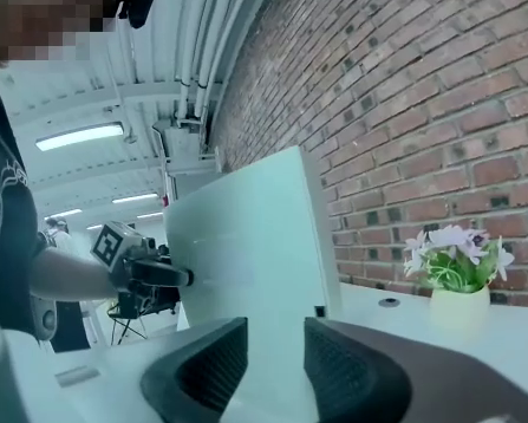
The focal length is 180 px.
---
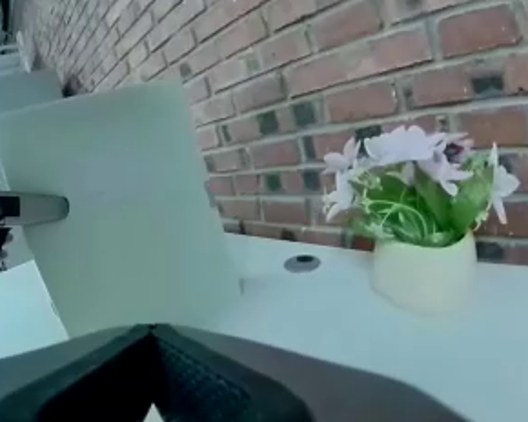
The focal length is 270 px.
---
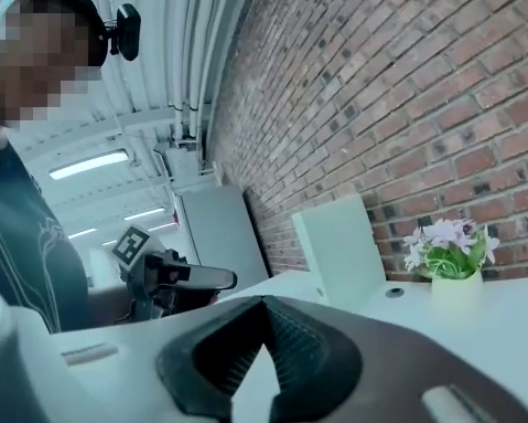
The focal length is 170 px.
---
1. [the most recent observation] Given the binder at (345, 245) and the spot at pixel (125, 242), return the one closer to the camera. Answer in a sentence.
Between the binder at (345, 245) and the spot at pixel (125, 242), the one that comes first in depth is the spot at pixel (125, 242).
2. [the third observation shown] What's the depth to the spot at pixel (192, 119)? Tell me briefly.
The spot at pixel (192, 119) sits 173 centimeters from the camera.
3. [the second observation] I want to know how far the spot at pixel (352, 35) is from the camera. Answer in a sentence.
In camera coordinates, the spot at pixel (352, 35) has a depth of 39 centimeters.
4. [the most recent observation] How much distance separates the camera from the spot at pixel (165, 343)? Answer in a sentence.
Along the camera's viewing axis, the spot at pixel (165, 343) is 5 centimeters out.
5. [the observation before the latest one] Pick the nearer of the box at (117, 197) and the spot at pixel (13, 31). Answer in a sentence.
Depth-wise, of the box at (117, 197) and the spot at pixel (13, 31), the nearer is the box at (117, 197).
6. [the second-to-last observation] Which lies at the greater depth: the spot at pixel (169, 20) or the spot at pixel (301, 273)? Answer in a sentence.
Of the spot at pixel (169, 20) and the spot at pixel (301, 273), the one farther from the camera is the spot at pixel (169, 20).
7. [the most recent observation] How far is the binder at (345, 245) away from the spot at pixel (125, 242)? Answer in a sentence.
The distance separating the binder at (345, 245) and the spot at pixel (125, 242) is roughly 51 centimeters.
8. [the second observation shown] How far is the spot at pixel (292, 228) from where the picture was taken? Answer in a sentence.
From the lens, the spot at pixel (292, 228) is about 59 centimeters away.
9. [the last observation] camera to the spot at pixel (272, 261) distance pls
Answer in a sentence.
The spot at pixel (272, 261) lies at roughly 136 centimeters from the camera.
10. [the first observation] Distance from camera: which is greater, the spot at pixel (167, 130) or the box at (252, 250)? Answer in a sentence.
Of the spot at pixel (167, 130) and the box at (252, 250), the camera is farther from the spot at pixel (167, 130).
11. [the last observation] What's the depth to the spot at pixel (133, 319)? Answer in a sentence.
The spot at pixel (133, 319) has a depth from the camera of 17 centimeters.
